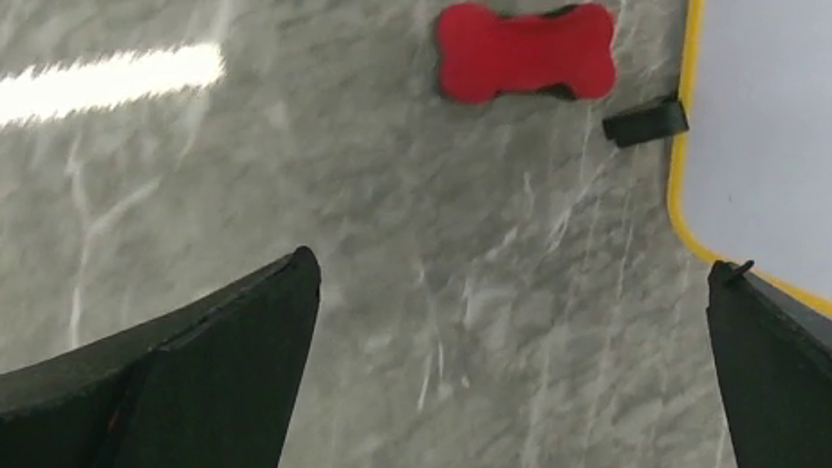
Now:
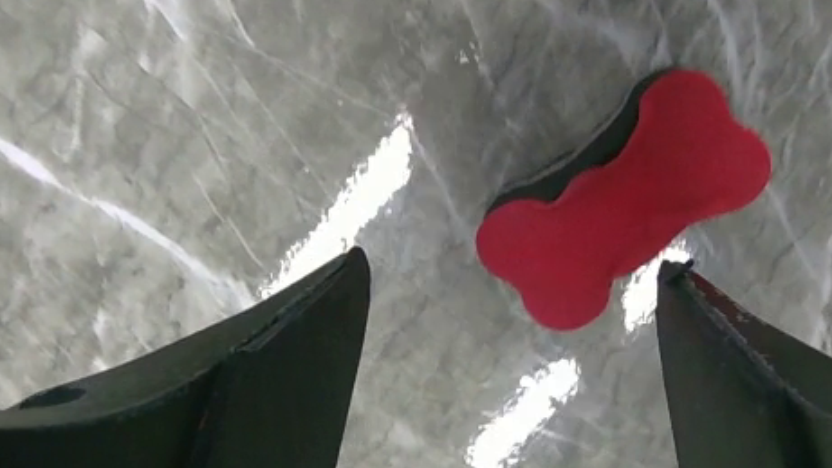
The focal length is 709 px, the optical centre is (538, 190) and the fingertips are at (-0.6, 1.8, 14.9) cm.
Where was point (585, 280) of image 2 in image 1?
[485, 79]
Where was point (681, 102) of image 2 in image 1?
[595, 23]
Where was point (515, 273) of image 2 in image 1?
[451, 48]
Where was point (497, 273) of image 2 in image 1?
[436, 42]
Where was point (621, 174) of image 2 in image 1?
[546, 33]
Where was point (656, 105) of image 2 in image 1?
[583, 15]
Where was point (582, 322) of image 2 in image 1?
[466, 100]
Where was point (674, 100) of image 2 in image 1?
[593, 16]
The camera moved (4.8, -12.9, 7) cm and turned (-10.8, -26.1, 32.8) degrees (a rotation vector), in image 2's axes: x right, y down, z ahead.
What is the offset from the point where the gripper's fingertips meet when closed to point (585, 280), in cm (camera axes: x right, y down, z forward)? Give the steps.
In image 1: (485, 79)
Lens distortion: small
Without the rotation = (485, 79) rotated by (10.8, 26.1, -32.8) degrees = (708, -113)
Shift in y = -113 − 280 = -393 px
Pixels from centre = -113 − 190 = -303 px
Depth = (focal length × move down − pixels from centre × move ahead) ÷ shift = (709 × (-12.9) − (-303) × 7) ÷ (-393) = (-9146.1 − (-2121)) ÷ (-393) = -7025.1 ÷ (-393) = 17.9 cm
Right of the camera = (x − centre x) × depth ÷ focal length = (585 − 538) × 17.9 ÷ 709 = 1.2 cm
Down from the camera = (y − centre y) × depth ÷ focal length = (280 − 190) × 17.9 ÷ 709 = 2.3 cm
Offset = (right, down, depth) − fingertips = (1.2, 2.3, 17.9) − (-0.6, 1.8, 14.9) = (1.8, 0.5, 3.0) cm
Between the fingers? no
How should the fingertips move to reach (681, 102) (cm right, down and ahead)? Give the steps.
In image 1: (595, 23)
Lens distortion: small
Without the rotation = (595, 23) rotated by (10.8, 26.1, -32.8) degrees = (784, -258)
Shift in y = -258 − 102 = -360 px
Pixels from centre = -258 − 190 = -448 px
Depth = (focal length × move down − pixels from centre × move ahead) ÷ shift = (709 × (-12.9) − (-448) × 7) ÷ (-360) = (-9146.1 − (-3136)) ÷ (-360) = -6010.1 ÷ (-360) = 16.7 cm
Right of the camera = (x − centre x) × depth ÷ focal length = (681 − 538) × 16.7 ÷ 709 = 3.4 cm
Down from the camera = (y − centre y) × depth ÷ focal length = (102 − 190) × 16.7 ÷ 709 = -2.1 cm
Offset = (right, down, depth) − fingertips = (3.4, -2.1, 16.7) − (-0.6, 1.8, 14.9) = (4.0, -3.9, 1.8) cm
Between the fingers? no
